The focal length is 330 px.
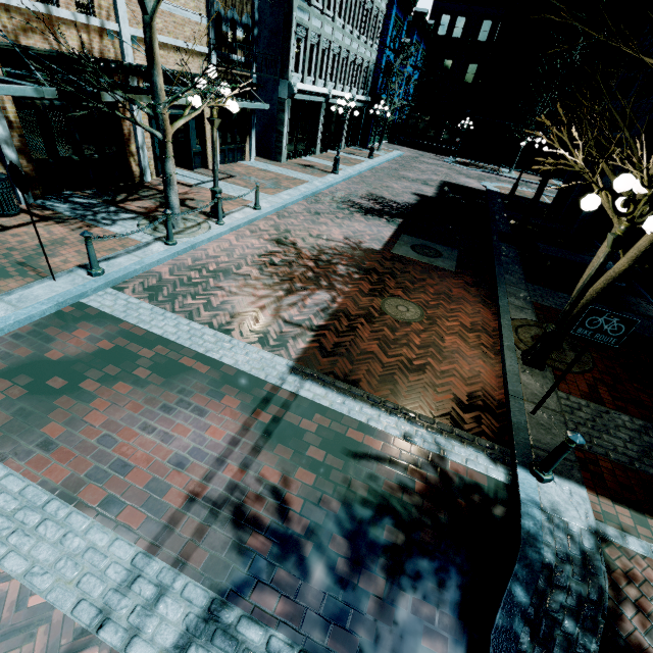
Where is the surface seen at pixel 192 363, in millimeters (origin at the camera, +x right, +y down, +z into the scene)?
(-2133, 592, 5191)

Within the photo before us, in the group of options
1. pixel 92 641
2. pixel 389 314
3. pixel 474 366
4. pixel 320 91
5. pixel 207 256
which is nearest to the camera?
pixel 92 641

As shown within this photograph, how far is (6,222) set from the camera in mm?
7719

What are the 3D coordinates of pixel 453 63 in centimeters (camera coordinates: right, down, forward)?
(1579, -3267, 4059)

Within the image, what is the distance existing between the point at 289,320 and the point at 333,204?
885cm

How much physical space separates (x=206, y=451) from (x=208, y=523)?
86 cm

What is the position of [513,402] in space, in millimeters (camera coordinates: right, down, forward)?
(3127, 1270, 5453)

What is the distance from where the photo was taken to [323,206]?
1331cm

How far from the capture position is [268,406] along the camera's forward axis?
15.6 feet

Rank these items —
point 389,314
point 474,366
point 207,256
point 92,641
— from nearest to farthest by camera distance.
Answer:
point 92,641 → point 474,366 → point 389,314 → point 207,256

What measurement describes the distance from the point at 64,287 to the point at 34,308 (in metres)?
0.75

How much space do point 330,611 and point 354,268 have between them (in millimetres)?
7382

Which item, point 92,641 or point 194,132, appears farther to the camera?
point 194,132

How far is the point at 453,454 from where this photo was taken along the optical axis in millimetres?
4598

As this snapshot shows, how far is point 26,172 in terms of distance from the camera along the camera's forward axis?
8594 mm

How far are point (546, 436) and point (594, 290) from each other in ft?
10.00

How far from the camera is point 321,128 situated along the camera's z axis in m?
21.7

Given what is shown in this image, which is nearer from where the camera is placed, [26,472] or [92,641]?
[92,641]

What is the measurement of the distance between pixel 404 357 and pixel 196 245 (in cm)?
599

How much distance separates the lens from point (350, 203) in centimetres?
1433

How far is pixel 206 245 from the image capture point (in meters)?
8.71

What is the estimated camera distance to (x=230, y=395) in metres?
4.81

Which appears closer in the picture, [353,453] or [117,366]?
[353,453]
